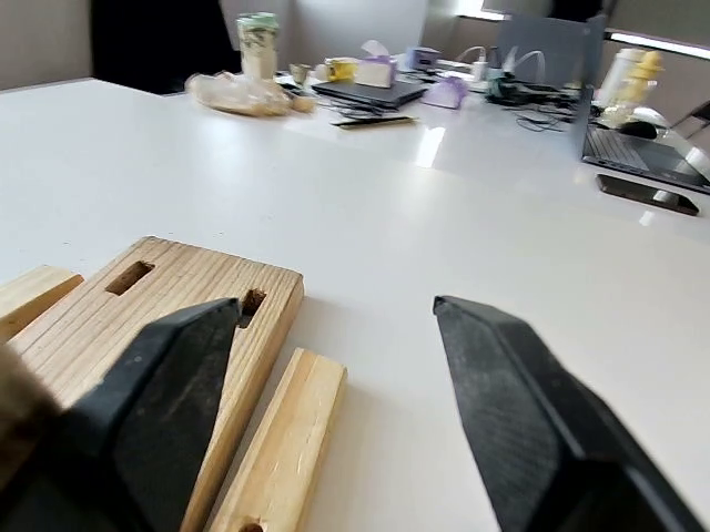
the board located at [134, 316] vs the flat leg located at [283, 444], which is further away The board.
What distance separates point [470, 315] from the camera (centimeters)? 7.9 centimeters.
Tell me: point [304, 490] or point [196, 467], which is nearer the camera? Point [196, 467].
